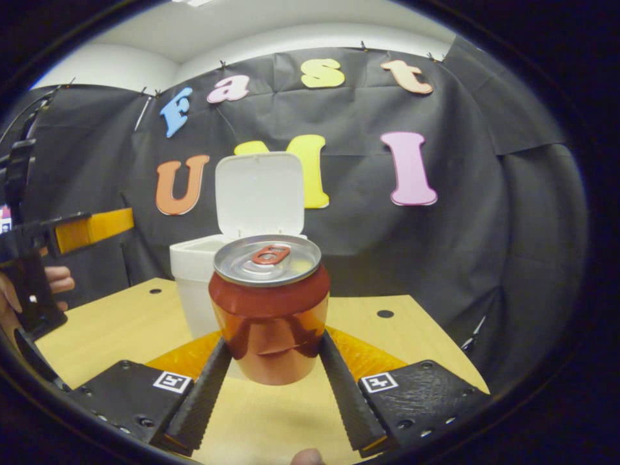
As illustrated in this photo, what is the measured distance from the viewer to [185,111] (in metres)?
0.762

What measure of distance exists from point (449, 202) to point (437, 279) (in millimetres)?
315

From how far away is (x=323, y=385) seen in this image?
0.287 m

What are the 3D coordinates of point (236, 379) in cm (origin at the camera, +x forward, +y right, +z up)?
(28.6, -13.1, -32.8)

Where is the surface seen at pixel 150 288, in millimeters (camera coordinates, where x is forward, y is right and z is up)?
(660, -675, -272)

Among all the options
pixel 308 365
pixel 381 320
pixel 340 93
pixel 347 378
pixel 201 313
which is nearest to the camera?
pixel 347 378

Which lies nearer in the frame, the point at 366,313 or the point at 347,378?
the point at 347,378

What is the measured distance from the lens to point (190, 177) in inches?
30.12

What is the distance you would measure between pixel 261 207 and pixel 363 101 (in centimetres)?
65.7

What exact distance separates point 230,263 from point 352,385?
0.294ft

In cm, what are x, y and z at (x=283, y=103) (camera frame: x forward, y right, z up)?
(70.0, -8.4, 61.8)

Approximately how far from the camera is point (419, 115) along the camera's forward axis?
0.573 m

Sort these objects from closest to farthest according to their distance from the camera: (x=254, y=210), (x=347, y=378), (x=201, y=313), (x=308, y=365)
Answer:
(x=347, y=378) → (x=308, y=365) → (x=201, y=313) → (x=254, y=210)

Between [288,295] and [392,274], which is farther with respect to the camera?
[392,274]

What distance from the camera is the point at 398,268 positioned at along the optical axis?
2.231 ft

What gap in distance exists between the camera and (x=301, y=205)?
0.415m

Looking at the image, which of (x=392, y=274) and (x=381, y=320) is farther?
(x=392, y=274)

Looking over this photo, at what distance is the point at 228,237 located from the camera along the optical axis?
427 mm

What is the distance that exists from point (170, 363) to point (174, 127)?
3.882 feet

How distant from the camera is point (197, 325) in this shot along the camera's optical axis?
0.259 metres

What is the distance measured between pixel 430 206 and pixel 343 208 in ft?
1.018

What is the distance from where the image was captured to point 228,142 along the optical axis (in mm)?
736

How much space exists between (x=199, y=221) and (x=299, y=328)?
2.664 feet
